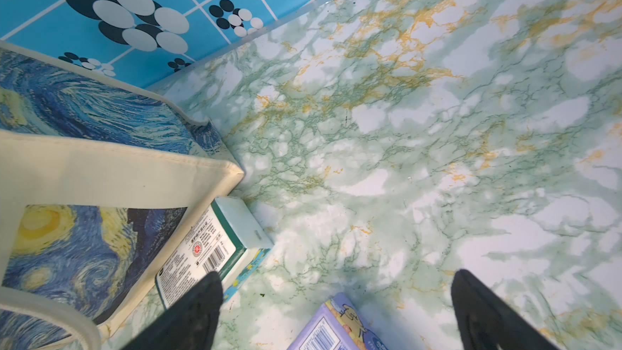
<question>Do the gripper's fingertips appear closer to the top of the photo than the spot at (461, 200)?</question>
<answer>No.</answer>
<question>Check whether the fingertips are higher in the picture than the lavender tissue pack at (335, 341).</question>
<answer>Yes.</answer>
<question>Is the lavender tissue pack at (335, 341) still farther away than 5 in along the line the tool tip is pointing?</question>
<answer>No.</answer>
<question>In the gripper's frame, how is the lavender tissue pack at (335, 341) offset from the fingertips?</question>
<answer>Right 0.1 in; down 6.2 in; forward 2.3 in.</answer>
